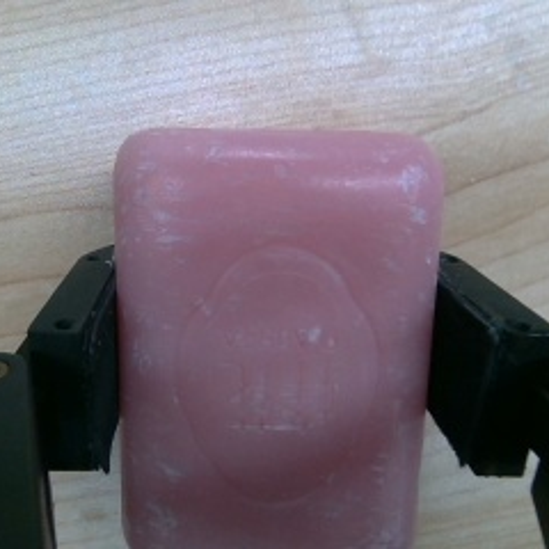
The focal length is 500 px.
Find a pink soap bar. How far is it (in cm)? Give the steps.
Position in the image: (277, 245)
Opposite edges: (122, 339), (428, 339)
Span in the image = 428 - 122 = 306 px
Physical span ≈ 4.4 cm
Distance from the camera = focal length · physical span / span in the image = 500 · 4.4 / 306 = 7.2 cm
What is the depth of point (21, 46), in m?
0.100
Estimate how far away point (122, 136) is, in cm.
10.2
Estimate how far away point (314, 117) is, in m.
0.101
